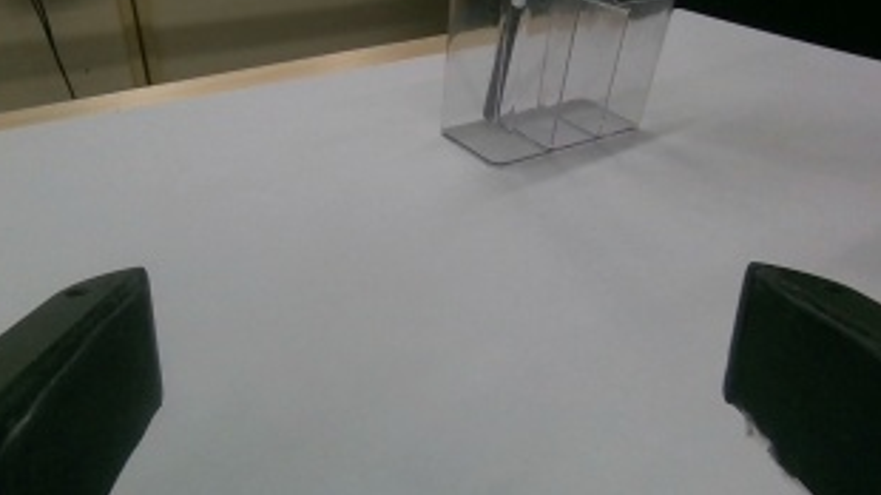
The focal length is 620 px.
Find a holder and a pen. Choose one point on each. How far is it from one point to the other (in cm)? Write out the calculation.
Holder: pixel (549, 58), depth ~ 33.1 cm
Pen: pixel (507, 29), depth ~ 31.5 cm
Difference across the image ~ 2.8 cm
Depth difference = 33.1 - 31.5 = 1.6 cm
Straight-line distance = sqrt(difference across the image**2 + depth difference**2) = sqrt(2.8**2 + 1.6**2) = 3.2 cm
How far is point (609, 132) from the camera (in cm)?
39.2
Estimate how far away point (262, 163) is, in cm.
35.5
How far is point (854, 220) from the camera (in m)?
0.320
